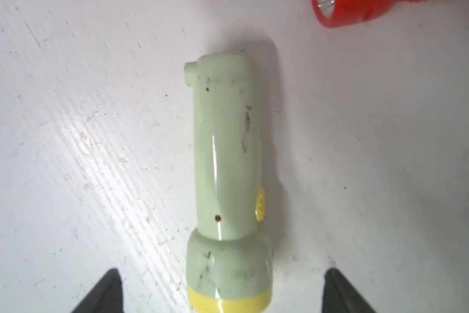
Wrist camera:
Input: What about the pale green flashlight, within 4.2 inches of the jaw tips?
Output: Yep.
